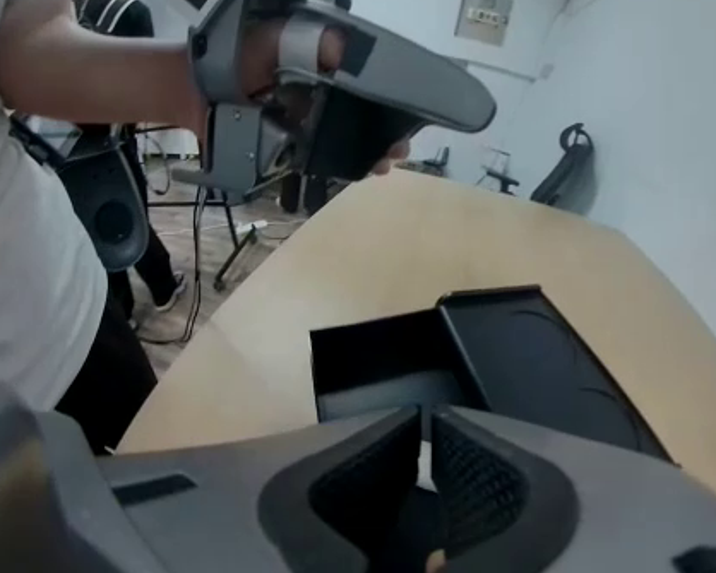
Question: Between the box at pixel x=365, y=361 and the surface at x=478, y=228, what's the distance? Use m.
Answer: about 0.445 m

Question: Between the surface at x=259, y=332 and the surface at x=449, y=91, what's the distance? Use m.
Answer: about 0.299 m

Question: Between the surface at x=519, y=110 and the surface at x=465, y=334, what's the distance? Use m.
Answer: about 2.689 m

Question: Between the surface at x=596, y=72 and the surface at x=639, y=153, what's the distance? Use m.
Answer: about 0.761 m

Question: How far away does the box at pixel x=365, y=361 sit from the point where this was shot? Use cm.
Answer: about 26.5 cm

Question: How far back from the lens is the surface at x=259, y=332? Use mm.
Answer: about 307 mm

